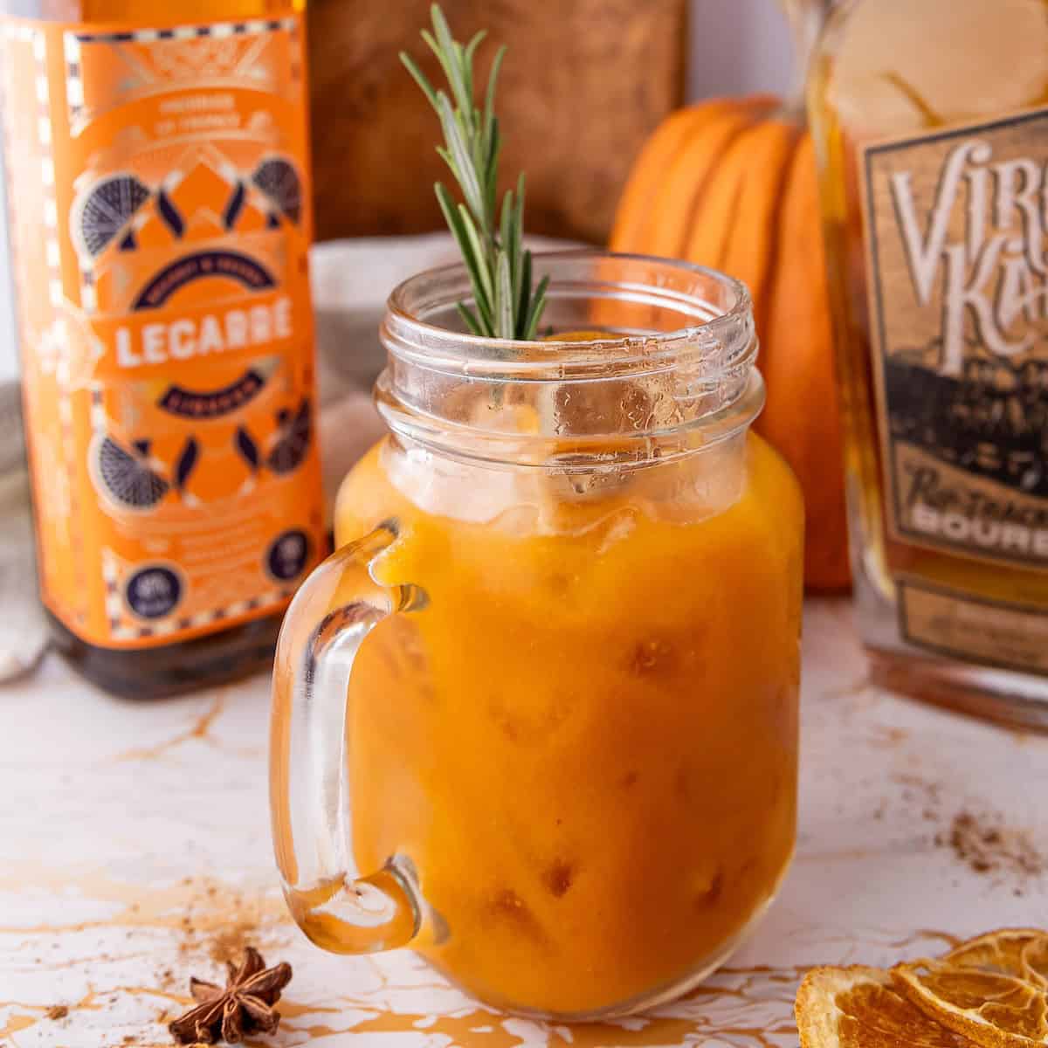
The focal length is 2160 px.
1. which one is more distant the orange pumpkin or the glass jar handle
the orange pumpkin
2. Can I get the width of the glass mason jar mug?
0.088 m
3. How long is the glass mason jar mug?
0.130 m
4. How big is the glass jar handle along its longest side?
0.068 m
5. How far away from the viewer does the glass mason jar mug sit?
0.363 m
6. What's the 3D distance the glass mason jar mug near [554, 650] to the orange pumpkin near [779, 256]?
0.189 m
